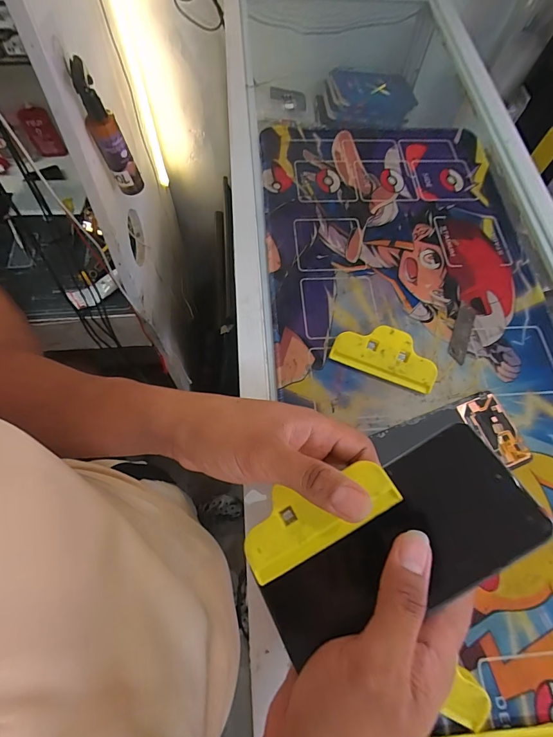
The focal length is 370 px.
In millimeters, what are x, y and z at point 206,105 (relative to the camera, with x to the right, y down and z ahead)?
(-155, -579, 803)

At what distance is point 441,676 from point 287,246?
372mm

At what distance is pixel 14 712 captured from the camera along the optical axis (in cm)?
13.7

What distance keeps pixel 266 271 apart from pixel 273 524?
26.6 centimetres

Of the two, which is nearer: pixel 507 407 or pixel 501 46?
pixel 507 407

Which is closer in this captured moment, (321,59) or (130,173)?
(130,173)

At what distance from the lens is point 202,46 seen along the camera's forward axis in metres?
0.681

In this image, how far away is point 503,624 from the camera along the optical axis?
0.276 metres

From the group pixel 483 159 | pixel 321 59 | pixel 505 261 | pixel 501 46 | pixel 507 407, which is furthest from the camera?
pixel 321 59

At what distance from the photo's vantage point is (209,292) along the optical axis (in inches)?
41.29

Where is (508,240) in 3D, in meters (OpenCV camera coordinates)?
(0.271, -0.150, 0.426)

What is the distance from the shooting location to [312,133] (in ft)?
1.573

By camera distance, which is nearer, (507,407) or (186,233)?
(507,407)

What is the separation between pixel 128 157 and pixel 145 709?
0.579m

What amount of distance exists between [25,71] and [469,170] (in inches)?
28.34

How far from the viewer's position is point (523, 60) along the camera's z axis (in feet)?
2.089

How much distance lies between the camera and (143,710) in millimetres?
199

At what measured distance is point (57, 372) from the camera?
29.7 cm

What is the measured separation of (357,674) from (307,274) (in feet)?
1.095

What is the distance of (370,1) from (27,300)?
0.833 m

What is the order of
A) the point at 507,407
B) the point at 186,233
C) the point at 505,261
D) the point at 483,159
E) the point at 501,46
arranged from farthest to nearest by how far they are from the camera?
the point at 186,233, the point at 501,46, the point at 483,159, the point at 505,261, the point at 507,407

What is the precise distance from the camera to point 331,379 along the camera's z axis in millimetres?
350

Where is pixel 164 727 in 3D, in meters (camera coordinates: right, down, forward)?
(-0.064, 0.207, 0.211)
